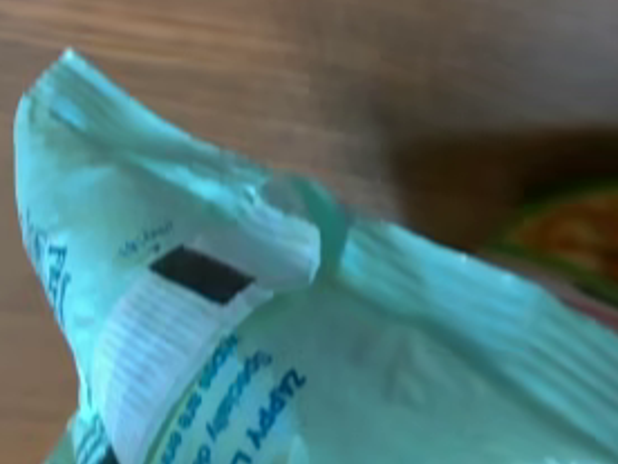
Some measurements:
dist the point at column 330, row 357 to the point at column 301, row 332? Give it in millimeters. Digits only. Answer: 4
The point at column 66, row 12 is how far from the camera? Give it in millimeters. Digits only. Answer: 164
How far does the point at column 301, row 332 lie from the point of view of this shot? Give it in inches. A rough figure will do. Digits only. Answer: 3
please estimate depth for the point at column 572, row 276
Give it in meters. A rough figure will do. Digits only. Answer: 0.19
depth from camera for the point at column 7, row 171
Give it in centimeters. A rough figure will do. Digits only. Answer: 18
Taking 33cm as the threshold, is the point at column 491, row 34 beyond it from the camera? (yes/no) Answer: no
